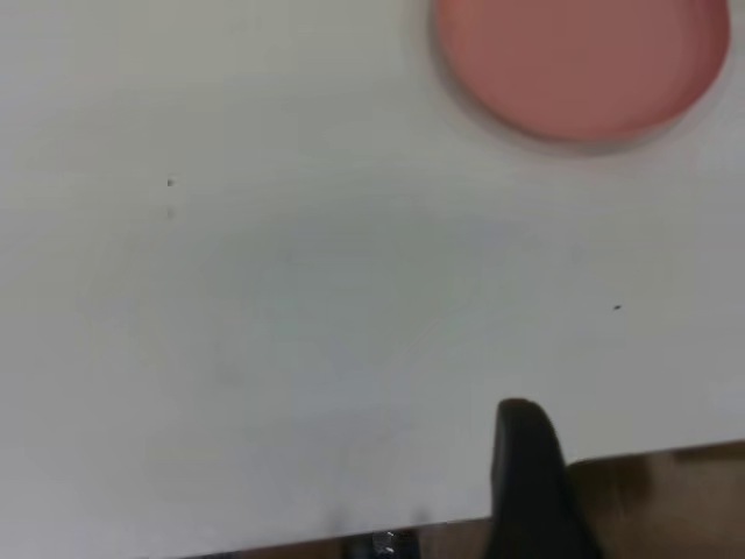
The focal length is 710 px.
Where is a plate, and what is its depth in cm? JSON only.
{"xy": [582, 64], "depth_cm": 46.2}
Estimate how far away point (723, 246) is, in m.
0.431
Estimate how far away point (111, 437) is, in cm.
38.1
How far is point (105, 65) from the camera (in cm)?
44.7
